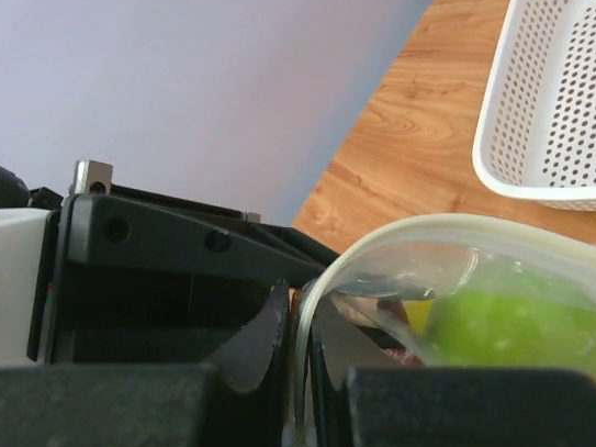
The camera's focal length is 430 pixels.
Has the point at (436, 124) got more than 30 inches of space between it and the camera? no
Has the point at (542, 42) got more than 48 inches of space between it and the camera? no
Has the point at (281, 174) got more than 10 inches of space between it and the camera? yes
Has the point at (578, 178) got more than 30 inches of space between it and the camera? no
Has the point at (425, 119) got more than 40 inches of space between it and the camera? no
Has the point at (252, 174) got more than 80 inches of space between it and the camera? no
